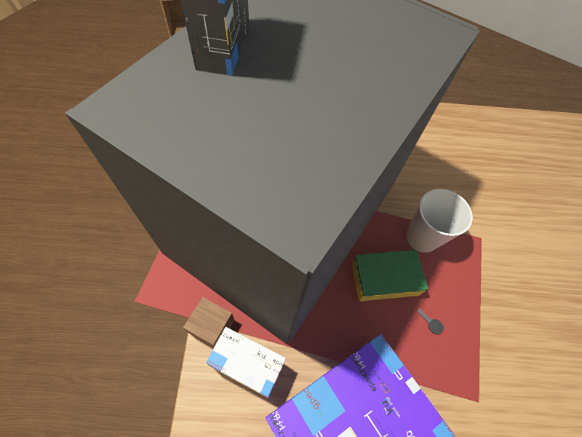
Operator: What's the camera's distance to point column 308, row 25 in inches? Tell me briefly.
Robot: Approximately 17 inches.
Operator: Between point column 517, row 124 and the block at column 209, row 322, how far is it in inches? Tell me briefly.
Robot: 33 inches
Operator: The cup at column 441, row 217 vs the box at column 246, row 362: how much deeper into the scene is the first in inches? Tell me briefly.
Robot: Around 7 inches, I think.
